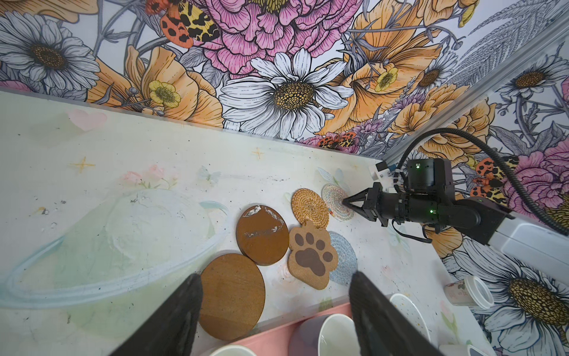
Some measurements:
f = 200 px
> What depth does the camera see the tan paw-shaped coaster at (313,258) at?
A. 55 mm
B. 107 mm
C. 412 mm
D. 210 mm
C
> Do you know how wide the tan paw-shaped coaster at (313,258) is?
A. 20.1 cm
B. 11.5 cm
B
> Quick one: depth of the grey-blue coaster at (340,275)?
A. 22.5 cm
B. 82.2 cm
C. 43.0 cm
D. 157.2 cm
C
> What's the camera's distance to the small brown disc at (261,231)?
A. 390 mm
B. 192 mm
A
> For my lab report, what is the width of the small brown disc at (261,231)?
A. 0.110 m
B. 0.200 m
A
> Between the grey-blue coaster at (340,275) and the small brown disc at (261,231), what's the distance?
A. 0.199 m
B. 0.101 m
A
